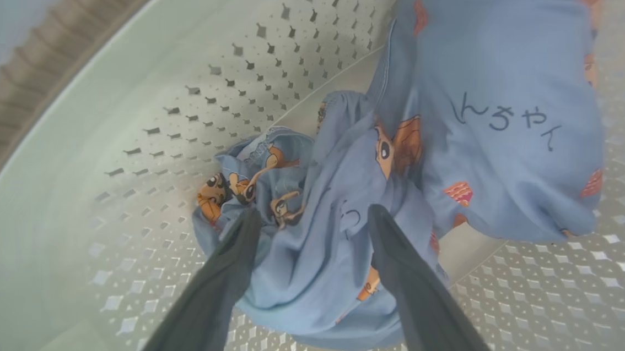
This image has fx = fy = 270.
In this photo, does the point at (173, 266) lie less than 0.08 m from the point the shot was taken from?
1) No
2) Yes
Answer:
1)
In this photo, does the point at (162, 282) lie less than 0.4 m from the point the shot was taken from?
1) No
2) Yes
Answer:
2)
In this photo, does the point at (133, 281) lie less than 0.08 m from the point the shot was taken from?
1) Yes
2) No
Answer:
2)
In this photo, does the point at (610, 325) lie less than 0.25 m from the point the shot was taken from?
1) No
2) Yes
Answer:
2)
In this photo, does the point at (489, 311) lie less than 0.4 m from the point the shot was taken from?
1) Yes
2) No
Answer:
1)
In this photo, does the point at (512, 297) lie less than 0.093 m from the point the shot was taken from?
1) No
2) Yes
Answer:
1)
